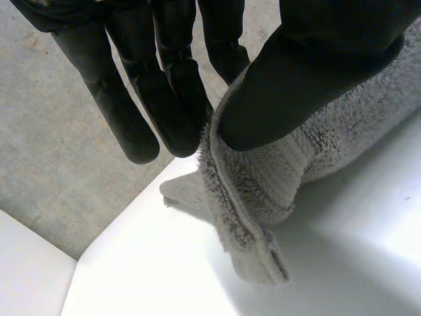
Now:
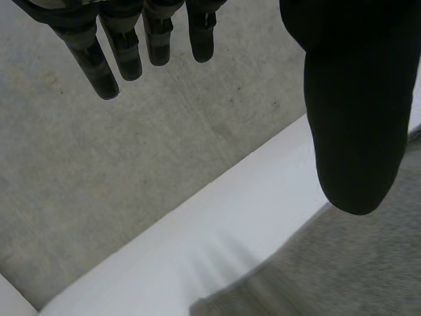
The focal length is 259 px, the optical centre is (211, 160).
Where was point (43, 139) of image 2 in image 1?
[40, 103]
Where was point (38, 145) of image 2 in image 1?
[37, 110]
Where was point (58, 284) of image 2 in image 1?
[88, 236]
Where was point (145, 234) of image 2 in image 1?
[157, 179]
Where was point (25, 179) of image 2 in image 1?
[34, 144]
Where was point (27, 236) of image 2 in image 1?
[50, 197]
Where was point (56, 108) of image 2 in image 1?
[45, 70]
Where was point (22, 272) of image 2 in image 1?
[54, 230]
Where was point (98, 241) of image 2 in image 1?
[115, 193]
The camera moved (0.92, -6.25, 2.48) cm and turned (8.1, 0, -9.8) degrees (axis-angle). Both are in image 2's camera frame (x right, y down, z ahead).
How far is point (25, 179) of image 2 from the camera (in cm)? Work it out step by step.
Match in image 1: (34, 144)
Lens distortion: small
Without the rotation = (34, 144) rotated by (-8.1, 0, 9.8) degrees = (37, 151)
Shift in y = 151 − 179 = -28 px
Pixels from centre = 151 − 160 = -9 px
Depth = (focal length × move down − pixels from centre × move ahead) / shift = (259 × (-6.25) − (-9) × 2.48) / (-28) = (-1618.75 − (-22.32)) / (-28) = -1596.43 / (-28) = 57.0 cm
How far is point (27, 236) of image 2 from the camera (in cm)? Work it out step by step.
Match in image 1: (50, 197)
Lens distortion: small
Without the rotation = (50, 197) rotated by (-8.1, 0, 9.8) degrees = (39, 206)
Shift in y = 206 − 236 = -30 px
Pixels from centre = 206 − 160 = 46 px
Depth = (focal length × move down − pixels from centre × move ahead) / shift = (259 × (-6.25) − 46 × 2.48) / (-30) = (-1618.75 − 114.08) / (-30) = -1732.83 / (-30) = 57.8 cm
